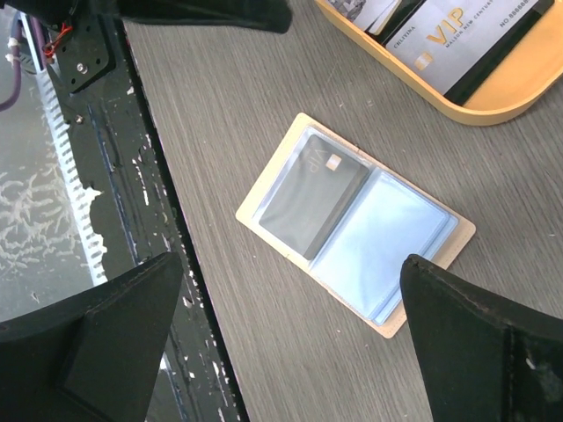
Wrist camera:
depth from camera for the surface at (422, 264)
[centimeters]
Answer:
12.6 cm.
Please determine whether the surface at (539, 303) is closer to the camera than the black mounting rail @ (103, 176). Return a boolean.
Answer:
True
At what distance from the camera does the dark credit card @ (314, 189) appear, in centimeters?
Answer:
29.4 cm.
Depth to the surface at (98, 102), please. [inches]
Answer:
16.1 in.
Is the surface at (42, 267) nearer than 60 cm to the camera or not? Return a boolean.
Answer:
True
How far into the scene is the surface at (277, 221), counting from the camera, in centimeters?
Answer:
30.7 cm.
